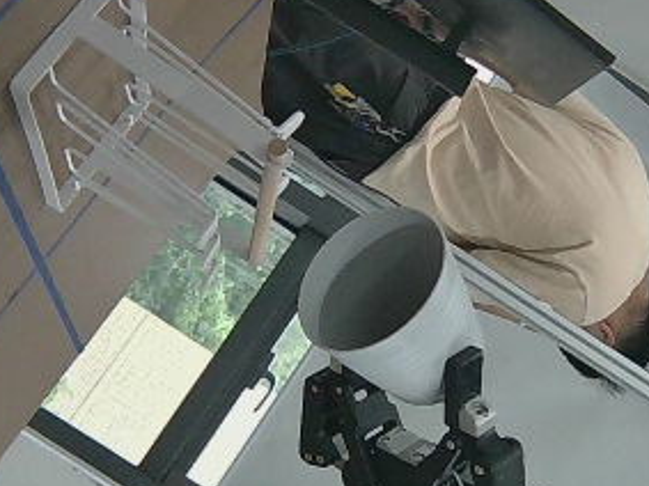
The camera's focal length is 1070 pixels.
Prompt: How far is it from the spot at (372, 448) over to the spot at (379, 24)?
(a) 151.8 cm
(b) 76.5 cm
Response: b

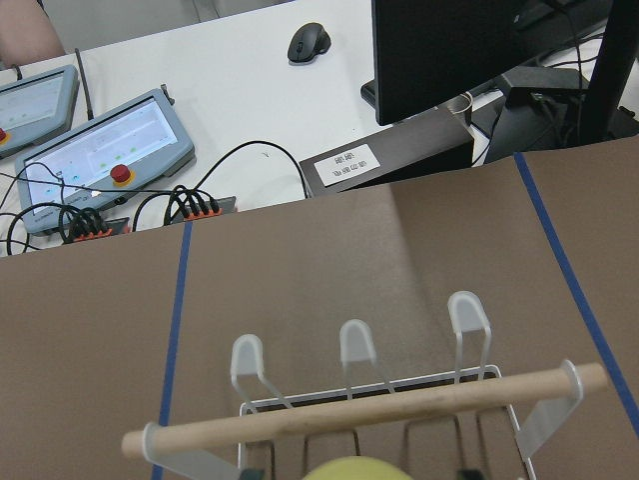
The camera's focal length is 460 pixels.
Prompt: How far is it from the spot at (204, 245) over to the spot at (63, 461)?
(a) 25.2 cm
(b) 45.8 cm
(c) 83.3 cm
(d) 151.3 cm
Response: a

